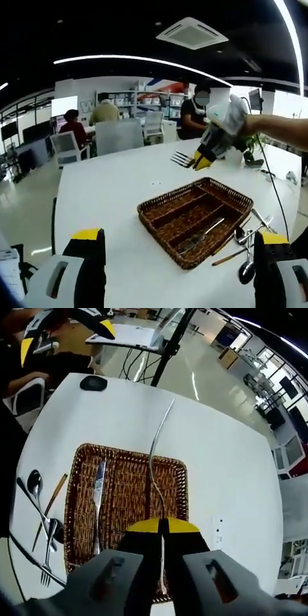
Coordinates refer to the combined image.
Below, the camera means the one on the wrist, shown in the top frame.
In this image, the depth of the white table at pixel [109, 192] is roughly 511 millimetres.
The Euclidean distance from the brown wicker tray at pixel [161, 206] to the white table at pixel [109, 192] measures 219 millimetres.
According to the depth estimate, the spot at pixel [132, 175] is 644 millimetres from the camera.
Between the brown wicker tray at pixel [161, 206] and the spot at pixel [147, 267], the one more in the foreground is the spot at pixel [147, 267].
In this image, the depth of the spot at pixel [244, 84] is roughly 3800 millimetres.
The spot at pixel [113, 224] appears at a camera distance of 371 millimetres.
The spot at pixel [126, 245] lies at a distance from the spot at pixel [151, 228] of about 90 millimetres.
